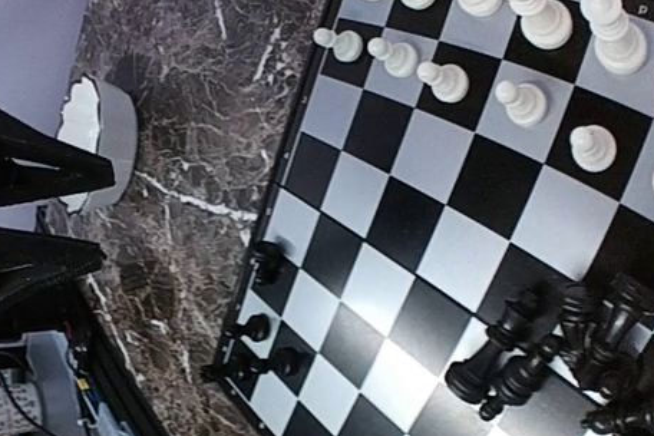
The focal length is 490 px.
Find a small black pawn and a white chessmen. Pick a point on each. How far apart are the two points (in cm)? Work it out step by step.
Small black pawn: pixel (257, 329), depth ≈ 27.5 cm
White chessmen: pixel (547, 25), depth ≈ 13.7 cm
Offset across the image ≈ 15.7 cm
Depth offset = 27.5 - 13.7 = 13.8 cm
Straight-line distance = √(offset across the image² + depth offset²) = √(15.7² + 13.8²) = 20.9 cm
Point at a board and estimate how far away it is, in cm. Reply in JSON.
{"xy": [416, 208], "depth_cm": 19.9}
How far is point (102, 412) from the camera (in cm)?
52.6
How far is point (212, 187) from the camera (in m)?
0.341
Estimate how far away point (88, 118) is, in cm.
46.6
